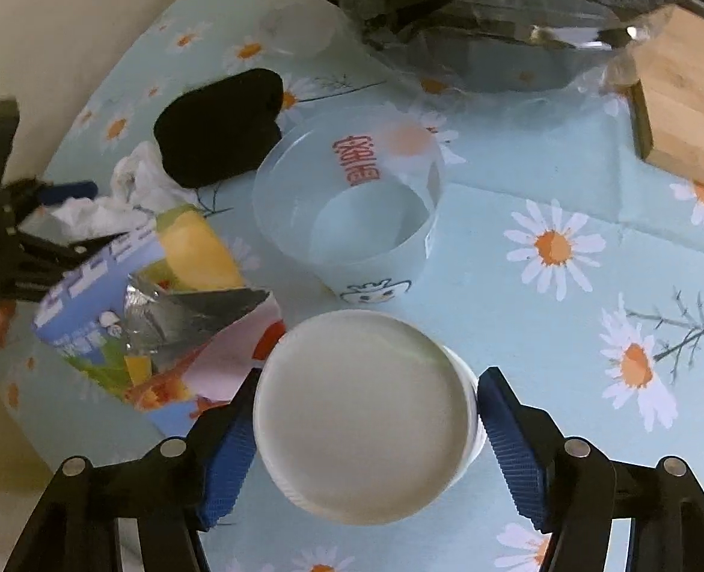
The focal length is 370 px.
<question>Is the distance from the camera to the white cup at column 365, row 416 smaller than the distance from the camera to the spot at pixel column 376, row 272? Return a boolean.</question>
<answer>True</answer>
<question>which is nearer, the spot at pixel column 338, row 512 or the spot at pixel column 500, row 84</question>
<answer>The spot at pixel column 338, row 512</answer>
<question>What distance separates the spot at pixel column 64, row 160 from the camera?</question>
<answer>12.6 inches</answer>
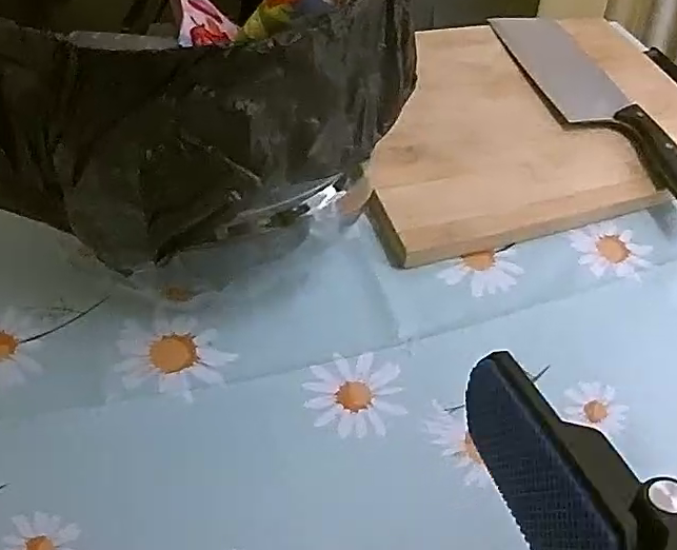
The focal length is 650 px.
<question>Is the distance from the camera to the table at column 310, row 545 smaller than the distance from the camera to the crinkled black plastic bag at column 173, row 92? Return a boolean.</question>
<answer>False</answer>
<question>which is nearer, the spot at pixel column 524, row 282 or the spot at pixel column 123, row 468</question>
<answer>The spot at pixel column 123, row 468</answer>
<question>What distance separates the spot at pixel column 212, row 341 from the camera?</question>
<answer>14.5 inches</answer>
